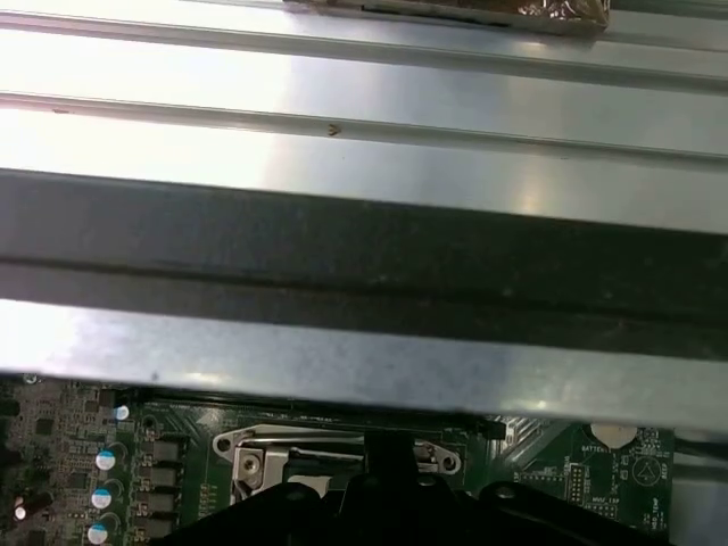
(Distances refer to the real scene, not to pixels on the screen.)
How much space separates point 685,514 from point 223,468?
0.207 metres

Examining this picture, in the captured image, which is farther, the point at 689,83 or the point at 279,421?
the point at 689,83

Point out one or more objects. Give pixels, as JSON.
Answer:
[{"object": "grey case wall", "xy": [364, 239]}]

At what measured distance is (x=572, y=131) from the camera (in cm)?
22.2

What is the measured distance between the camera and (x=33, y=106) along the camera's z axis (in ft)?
0.696

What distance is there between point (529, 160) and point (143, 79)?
7.56 inches

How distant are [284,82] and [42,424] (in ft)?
0.610

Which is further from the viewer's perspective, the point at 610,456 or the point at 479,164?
the point at 479,164

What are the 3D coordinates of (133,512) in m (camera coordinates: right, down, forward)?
(-0.094, 0.096, 0.184)

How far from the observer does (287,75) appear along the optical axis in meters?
0.220

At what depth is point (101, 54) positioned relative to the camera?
0.215 metres

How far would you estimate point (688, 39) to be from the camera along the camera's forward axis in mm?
220

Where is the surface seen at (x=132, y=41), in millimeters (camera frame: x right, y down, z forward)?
(-111, -115, 217)

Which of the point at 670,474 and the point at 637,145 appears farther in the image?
the point at 637,145

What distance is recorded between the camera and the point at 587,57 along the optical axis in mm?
220

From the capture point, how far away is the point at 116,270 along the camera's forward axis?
0.084 m

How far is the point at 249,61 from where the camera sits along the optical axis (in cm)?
21.9

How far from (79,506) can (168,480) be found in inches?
1.62
